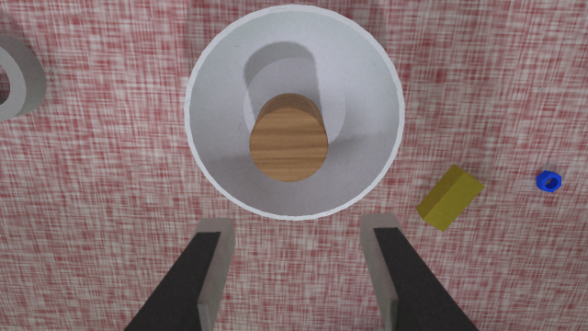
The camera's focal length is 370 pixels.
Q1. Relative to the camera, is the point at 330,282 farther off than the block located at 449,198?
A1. Yes

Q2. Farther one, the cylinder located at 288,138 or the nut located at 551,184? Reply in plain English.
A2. The farther one is the nut.

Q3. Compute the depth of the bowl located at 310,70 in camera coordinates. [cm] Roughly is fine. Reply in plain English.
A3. 23 centimetres.

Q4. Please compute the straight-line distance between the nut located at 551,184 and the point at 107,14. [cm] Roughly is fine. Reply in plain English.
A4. Approximately 31 centimetres.

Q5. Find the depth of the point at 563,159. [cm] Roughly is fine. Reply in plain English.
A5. 25 centimetres, roughly.

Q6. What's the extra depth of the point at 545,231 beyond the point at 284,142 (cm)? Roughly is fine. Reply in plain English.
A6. by 7 centimetres

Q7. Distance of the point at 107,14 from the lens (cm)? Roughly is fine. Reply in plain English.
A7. I'd estimate 22 centimetres.

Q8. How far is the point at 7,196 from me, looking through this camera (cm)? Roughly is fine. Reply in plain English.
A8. Its depth is about 27 centimetres.

